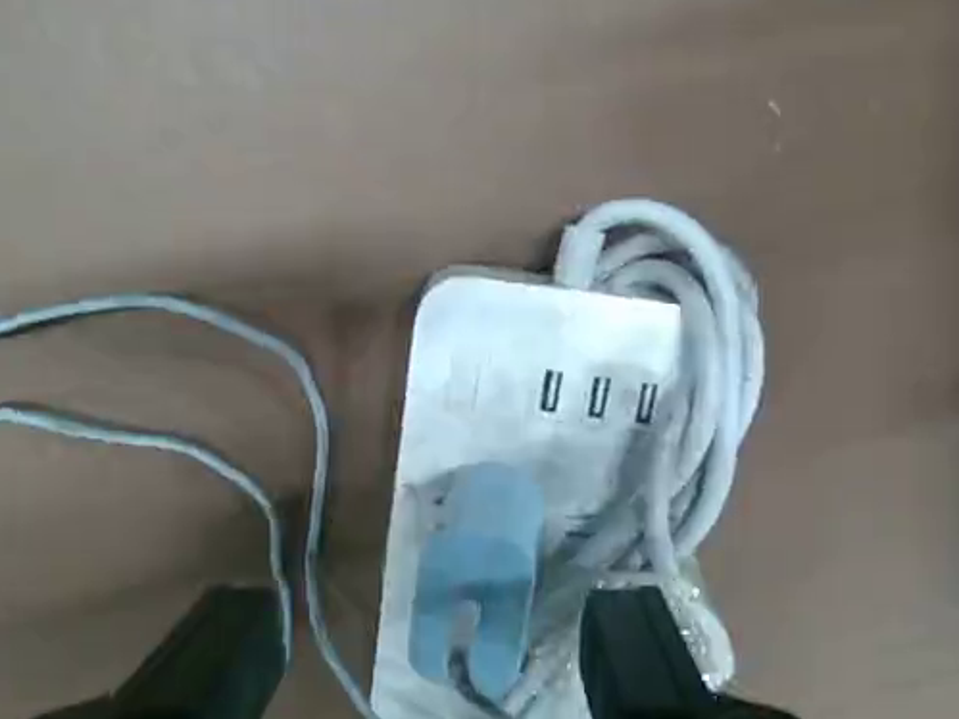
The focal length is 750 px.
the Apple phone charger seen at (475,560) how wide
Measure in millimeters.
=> 28 millimeters.
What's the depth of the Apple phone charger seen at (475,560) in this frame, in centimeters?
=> 17.5 centimeters.
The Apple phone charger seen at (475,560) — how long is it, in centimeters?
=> 5.7 centimeters.
